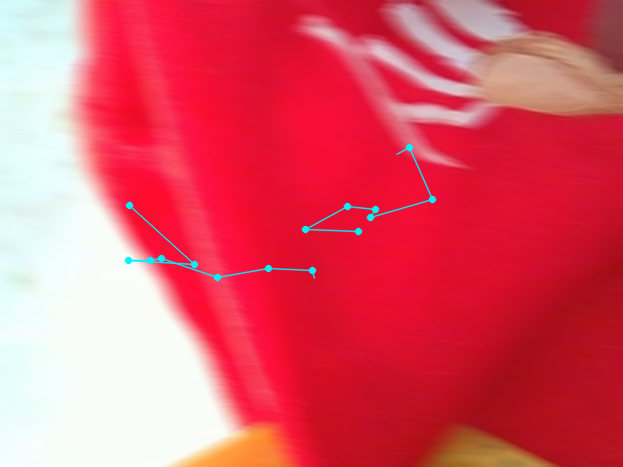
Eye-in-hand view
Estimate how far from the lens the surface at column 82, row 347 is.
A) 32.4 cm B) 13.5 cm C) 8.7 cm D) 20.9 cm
A)
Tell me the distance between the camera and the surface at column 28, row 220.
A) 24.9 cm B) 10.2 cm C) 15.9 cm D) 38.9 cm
D)
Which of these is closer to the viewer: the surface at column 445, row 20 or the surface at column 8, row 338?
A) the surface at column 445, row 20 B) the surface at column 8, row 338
A)
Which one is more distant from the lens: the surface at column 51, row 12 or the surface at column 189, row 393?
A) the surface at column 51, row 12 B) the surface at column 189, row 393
A)
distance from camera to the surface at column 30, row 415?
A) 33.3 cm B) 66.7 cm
A)
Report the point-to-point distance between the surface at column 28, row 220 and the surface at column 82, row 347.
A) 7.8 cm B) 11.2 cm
B)
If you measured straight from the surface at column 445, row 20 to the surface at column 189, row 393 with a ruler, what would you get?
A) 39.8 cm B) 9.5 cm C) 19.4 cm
C)
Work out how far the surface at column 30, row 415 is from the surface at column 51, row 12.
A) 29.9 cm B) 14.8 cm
A)
